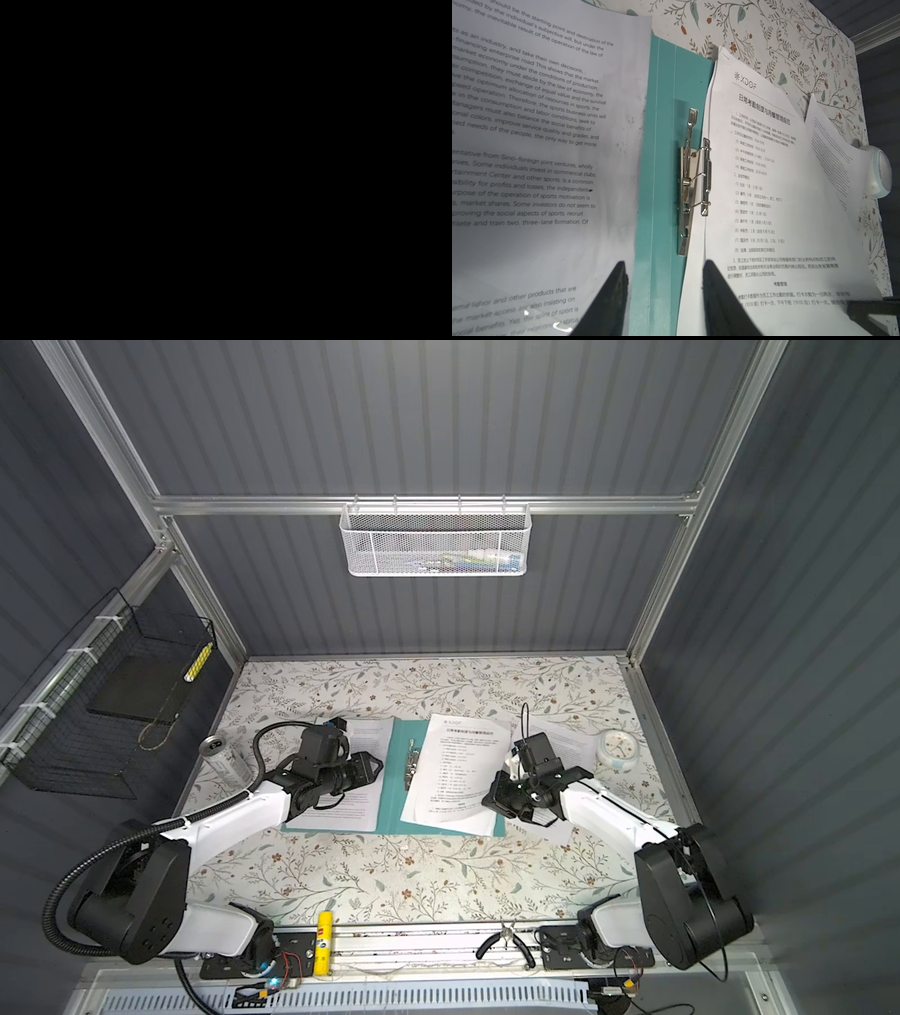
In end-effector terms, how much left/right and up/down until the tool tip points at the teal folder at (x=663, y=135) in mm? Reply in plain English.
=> Just 1 mm to the right and 18 mm up.
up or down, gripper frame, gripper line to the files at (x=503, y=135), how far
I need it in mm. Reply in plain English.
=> 41 mm up in the wrist view.
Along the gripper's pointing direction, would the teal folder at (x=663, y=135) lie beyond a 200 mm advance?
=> No.
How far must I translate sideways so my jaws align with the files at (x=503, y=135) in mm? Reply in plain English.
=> Roughly 105 mm to the left for the files at (x=503, y=135).
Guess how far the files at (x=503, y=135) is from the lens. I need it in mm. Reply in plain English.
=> Roughly 131 mm from the viewpoint.
